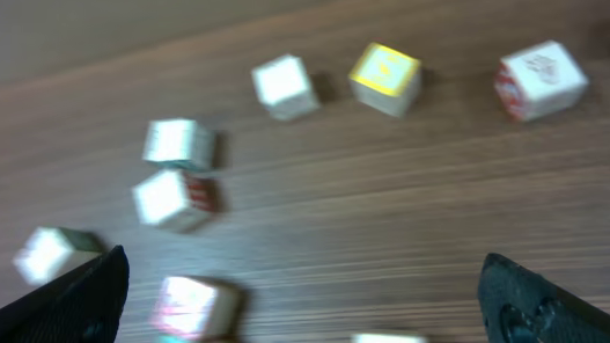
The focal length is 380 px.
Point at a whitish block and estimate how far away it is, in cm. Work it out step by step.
Pixel: (542, 82)
Edge pixels: (529, 49), (551, 111)
Size in the image = sqrt((551 - 529)^2 + (111 - 49)^2) = 66 px
True size: about 3.8 cm
Distance from the camera = focal length * true size / size in the image = 380 * 3.8 / 66 = 21.9 cm
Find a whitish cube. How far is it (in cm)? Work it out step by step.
Pixel: (384, 75)
Edge pixels: (357, 65), (417, 94)
Size in the image = sqrt((417 - 357)^2 + (94 - 65)^2) = 67 px
True size: about 4.4 cm
Distance from the camera = focal length * true size / size in the image = 380 * 4.4 / 67 = 25.0 cm
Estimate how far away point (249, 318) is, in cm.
23.1
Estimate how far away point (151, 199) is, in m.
0.250
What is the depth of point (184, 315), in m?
0.213
